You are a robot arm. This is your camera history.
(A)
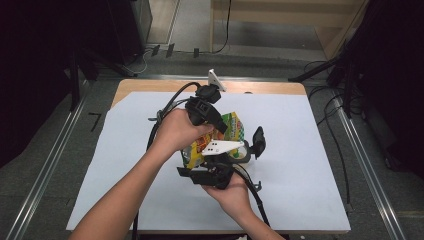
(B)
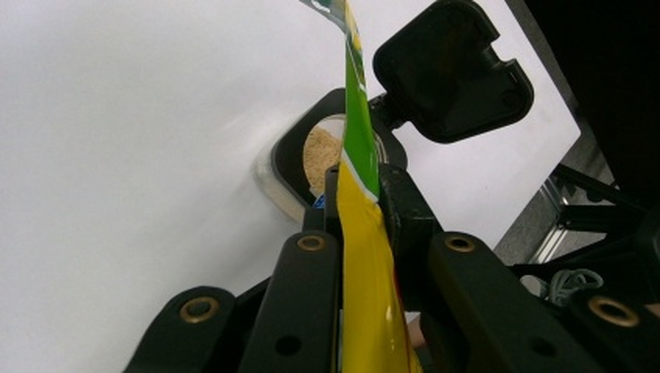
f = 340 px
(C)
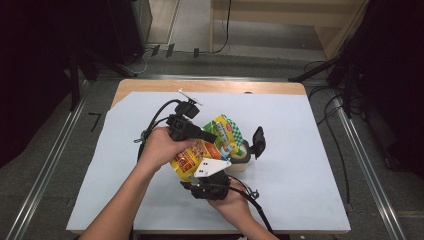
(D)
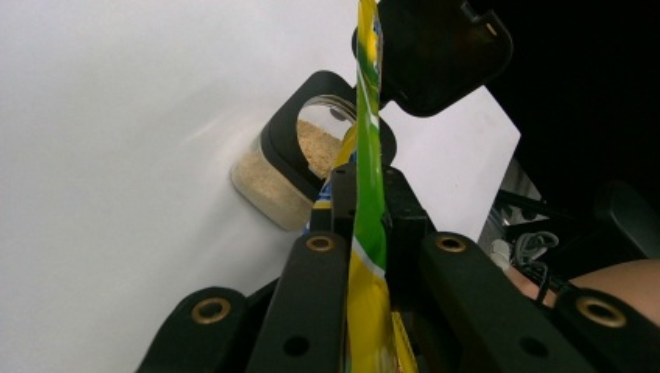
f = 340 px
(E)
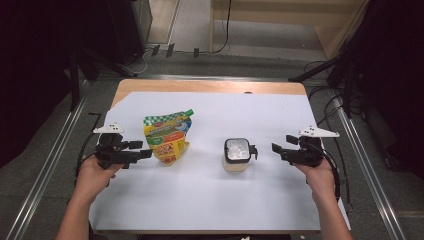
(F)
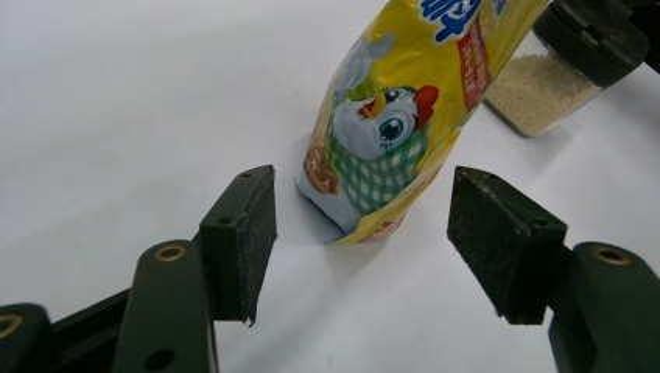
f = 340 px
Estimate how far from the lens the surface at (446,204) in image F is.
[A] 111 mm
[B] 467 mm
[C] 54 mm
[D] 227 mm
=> D
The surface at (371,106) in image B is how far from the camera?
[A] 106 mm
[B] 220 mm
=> B
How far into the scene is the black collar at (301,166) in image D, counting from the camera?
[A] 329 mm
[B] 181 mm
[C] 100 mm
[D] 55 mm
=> B
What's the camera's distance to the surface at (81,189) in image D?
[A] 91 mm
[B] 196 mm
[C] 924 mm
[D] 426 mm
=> B
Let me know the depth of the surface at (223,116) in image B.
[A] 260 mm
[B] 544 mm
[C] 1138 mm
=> A
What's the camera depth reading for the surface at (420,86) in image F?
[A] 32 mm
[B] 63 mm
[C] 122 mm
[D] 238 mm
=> C
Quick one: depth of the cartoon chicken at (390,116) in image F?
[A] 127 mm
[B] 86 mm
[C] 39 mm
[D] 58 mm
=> A
